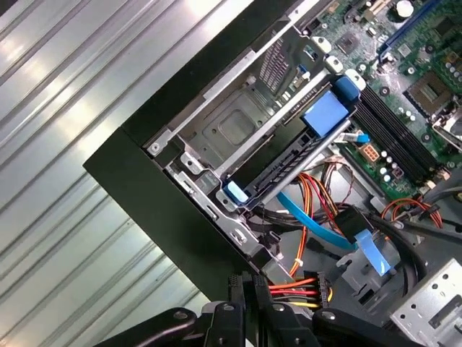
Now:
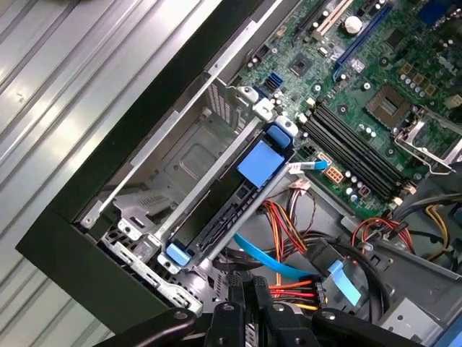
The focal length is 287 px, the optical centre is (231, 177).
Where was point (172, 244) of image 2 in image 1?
[231, 182]
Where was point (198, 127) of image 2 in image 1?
[239, 94]
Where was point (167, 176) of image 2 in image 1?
[205, 138]
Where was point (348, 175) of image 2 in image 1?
[384, 155]
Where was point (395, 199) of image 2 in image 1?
[429, 183]
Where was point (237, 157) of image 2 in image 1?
[302, 106]
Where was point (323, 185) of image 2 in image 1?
[357, 163]
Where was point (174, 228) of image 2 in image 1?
[232, 169]
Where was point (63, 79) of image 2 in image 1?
[111, 33]
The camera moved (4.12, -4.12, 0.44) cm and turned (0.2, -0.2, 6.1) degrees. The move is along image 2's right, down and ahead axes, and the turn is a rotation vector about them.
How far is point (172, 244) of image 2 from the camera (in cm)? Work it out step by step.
Same point in image 1: (231, 182)
Lens distortion: small
Without the rotation = (231, 182) rotated by (-0.2, 0.2, -6.1) degrees = (233, 183)
Parallax in x = 233 - 172 = 61 px
Pixels from centre = 233 - 231 = 2 px
Depth = (focal length * move right - pixels from centre * move ahead) / parallax = (287 * 4.12 - 2 * 0.44) / 61 = (1182.44 - 0.88) / 61 = 1181.56 / 61 = 19.4 cm
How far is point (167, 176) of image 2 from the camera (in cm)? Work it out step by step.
Same point in image 1: (205, 138)
Lens distortion: small
Without the rotation = (205, 138) rotated by (-0.2, 0.2, -6.1) degrees = (202, 142)
Parallax in x = 202 - 167 = 35 px
Pixels from centre = 202 - 231 = -29 px
Depth = (focal length * move right - pixels from centre * move ahead) / parallax = (287 * 4.12 - (-29) * 0.44) / 35 = (1182.44 - (-12.76)) / 35 = 1195.2 / 35 = 34.1 cm
